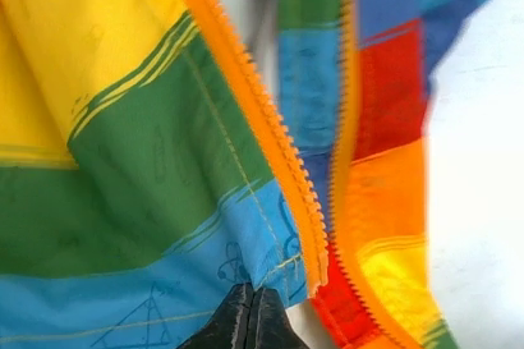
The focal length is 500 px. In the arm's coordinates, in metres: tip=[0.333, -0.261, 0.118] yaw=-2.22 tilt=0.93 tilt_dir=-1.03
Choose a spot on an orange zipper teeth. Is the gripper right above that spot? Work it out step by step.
Orange zipper teeth: pixel (234, 59)
Going straight down, the gripper lands at: (175, 270)
Error right in the picture ≈ -0.003 m
Error up in the picture ≈ 0.072 m
Picture right, in the arm's axes = (cos(yaw), sin(yaw)) = (cos(-2.22), sin(-2.22)) = (-0.605, -0.797)
Picture up, in the arm's axes = (-sin(yaw), cos(yaw)) = (0.797, -0.605)
Move = error right × picture right + error up × picture up = -0.003 × (-0.605, -0.797) + 0.072 × (0.797, -0.605) = (0.059, -0.041) m
Target = tip + move = (0.333, -0.261) + (0.059, -0.041) = (0.392, -0.302) m
Distance to move = √(0.059² + (-0.041)²) = 0.072 m
Lined up (within 0.02 m)? 0.072 ≥ 0.02, so no
